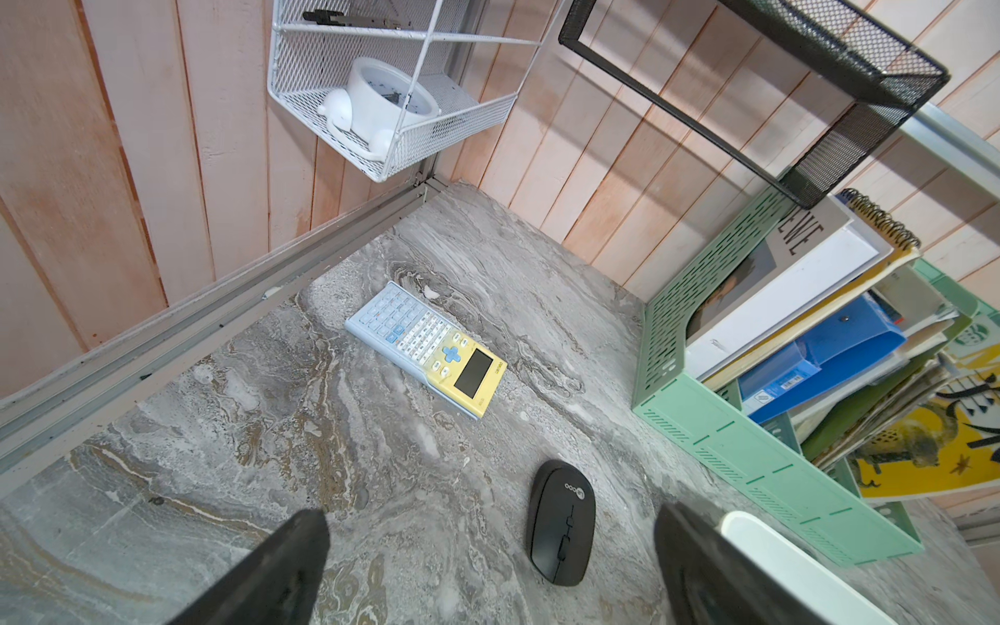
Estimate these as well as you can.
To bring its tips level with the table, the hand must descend 0.202 m.
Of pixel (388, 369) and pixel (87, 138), pixel (87, 138) is higher.
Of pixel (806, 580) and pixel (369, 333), pixel (806, 580) is higher.
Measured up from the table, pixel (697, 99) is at 0.273 m.
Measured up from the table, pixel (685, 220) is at 0.143 m.
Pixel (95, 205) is 0.077 m above the table.
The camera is 0.297 m above the table.
